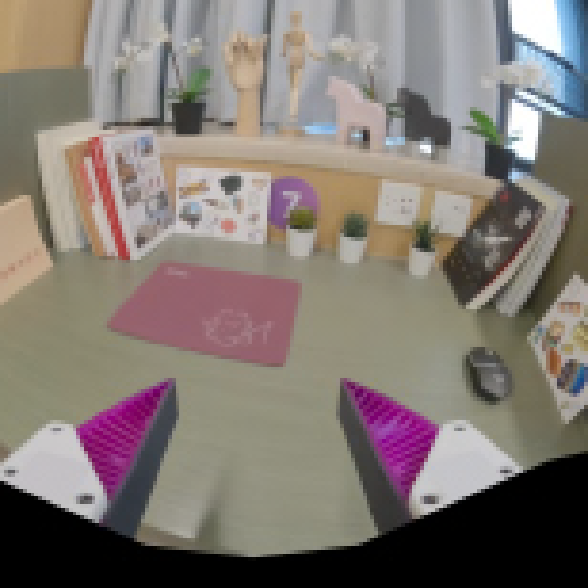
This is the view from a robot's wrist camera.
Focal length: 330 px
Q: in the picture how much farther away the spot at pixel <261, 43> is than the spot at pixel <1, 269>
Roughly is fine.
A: approx. 5 inches
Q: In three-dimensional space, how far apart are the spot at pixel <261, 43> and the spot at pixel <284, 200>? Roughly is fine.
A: approx. 14 inches
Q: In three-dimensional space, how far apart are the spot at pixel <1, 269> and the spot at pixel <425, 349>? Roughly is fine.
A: approx. 28 inches
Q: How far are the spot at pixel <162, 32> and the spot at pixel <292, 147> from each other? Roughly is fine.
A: approx. 15 inches
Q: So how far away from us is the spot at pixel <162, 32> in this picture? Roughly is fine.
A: approx. 20 inches
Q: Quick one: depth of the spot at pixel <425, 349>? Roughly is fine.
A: approx. 18 inches
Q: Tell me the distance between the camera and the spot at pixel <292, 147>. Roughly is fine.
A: approx. 24 inches
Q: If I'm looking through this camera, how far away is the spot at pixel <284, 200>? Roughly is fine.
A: approx. 27 inches
